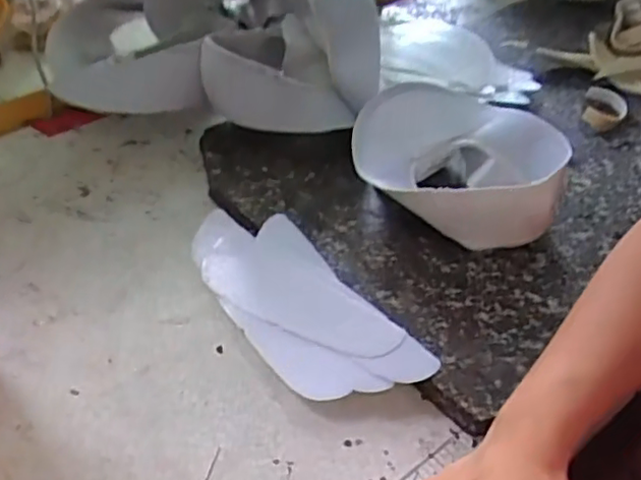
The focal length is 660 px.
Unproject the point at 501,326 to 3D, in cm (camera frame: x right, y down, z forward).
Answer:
(12.4, 6.0, 45.5)

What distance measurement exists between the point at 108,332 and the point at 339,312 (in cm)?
15.8

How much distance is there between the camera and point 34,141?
607 mm

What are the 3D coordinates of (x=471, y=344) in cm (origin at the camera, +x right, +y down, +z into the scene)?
(10.1, 7.0, 44.3)

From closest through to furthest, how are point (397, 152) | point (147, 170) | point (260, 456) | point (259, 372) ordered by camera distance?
point (260, 456) < point (259, 372) < point (397, 152) < point (147, 170)

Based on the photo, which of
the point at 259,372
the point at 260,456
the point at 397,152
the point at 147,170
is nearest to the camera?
the point at 260,456

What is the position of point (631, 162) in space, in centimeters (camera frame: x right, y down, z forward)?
(28.4, -7.1, 60.6)

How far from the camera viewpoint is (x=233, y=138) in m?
0.585

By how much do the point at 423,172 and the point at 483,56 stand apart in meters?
0.228

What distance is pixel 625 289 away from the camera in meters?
0.396

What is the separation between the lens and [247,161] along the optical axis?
566 mm

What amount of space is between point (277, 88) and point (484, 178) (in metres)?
0.192

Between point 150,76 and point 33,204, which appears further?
point 150,76

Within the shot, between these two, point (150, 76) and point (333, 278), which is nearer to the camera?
point (333, 278)

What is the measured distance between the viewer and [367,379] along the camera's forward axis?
42.0 cm

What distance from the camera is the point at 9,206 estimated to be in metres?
0.546

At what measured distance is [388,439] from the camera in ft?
1.338

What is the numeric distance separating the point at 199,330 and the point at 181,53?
0.257m

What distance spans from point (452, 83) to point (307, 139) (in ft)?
0.547

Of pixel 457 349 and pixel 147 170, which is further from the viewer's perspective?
pixel 147 170

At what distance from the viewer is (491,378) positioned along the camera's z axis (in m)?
0.423

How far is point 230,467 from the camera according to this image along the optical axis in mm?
389

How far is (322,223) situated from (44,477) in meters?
0.258
